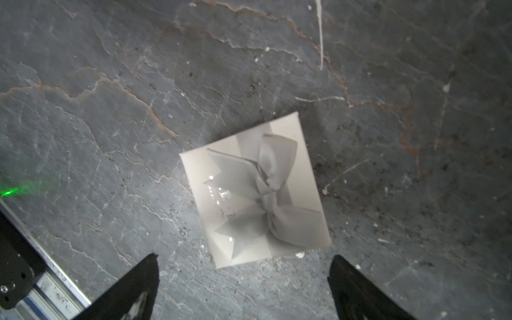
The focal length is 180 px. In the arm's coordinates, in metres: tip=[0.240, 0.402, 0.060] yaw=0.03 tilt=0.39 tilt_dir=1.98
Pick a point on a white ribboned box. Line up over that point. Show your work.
White ribboned box: pixel (274, 203)
Going straight down, the gripper lands at: (250, 249)
Gap right in the image ≈ 0.014 m
Gap up in the image ≈ 0.028 m
Image right, in the arm's axes = (cos(yaw), sin(yaw)) = (cos(0.03), sin(0.03)) = (1.000, 0.030)
Image up, in the arm's axes = (-sin(yaw), cos(yaw)) = (-0.030, 1.000)
Move = gap right × image right + gap up × image up = 0.014 × (1.000, 0.030) + 0.028 × (-0.030, 1.000) = (0.013, 0.028) m
New position = tip + move = (0.240, 0.402) + (0.013, 0.028) = (0.253, 0.430) m
Distance to move = √(0.013² + 0.028²) = 0.031 m
Lined up already (within 0.02 m)? 0.031 ≥ 0.02, so no
